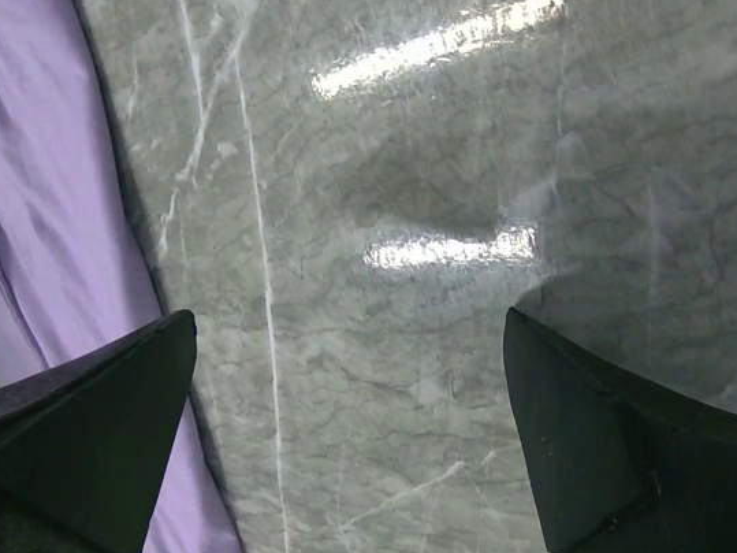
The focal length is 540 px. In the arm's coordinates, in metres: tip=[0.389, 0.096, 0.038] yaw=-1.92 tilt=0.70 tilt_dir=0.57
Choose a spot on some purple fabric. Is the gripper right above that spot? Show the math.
Purple fabric: pixel (32, 247)
Going straight down, the gripper lands at: (395, 285)
Offset right in the picture ~ -0.222 m
Offset up in the picture ~ -0.042 m, ignoring height (the point only appears above the landing spot because of the viewpoint)
Picture right, in the arm's axes = (cos(yaw), sin(yaw)) = (cos(-1.92), sin(-1.92)) = (-0.342, -0.940)
Picture up, in the arm's axes = (-sin(yaw), cos(yaw)) = (0.940, -0.342)
Move = offset right * picture right + offset up * picture up = -0.222 * (-0.342, -0.940) + (-0.042) * (0.940, -0.342) = (0.036, 0.223) m
Goal = tip + move = (0.389, 0.096) + (0.036, 0.223) = (0.425, 0.319) m
Length of the move = sqrt(0.036**2 + 0.223**2) = 0.226 m
Lined up (within 0.02 m)? 0.226 >= 0.02, so no
